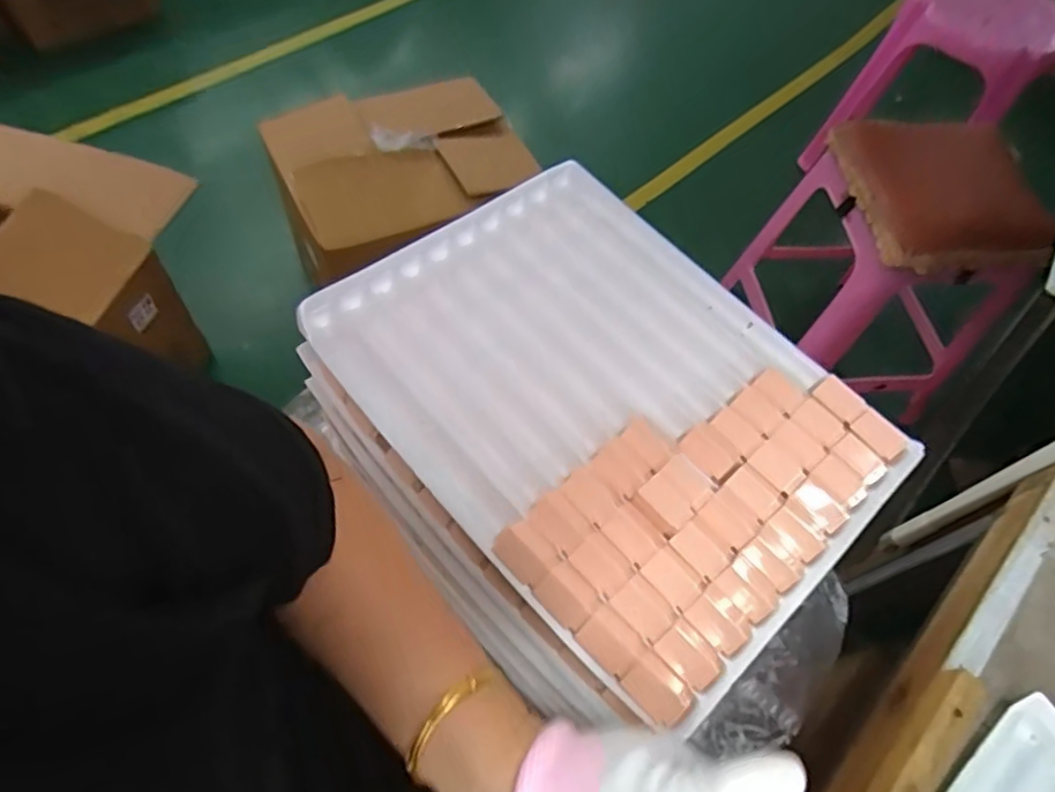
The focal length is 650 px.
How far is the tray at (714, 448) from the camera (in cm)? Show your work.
Opposite edges: (317, 290), (758, 657)
Real size: about 43.4 cm
Size in pixels = sqrt((758 - 317)^2 + (657 - 290)^2) = 574 px
Depth = focal length * real size / size in pixels = 650 * 43.4 / 574 = 49.1 cm
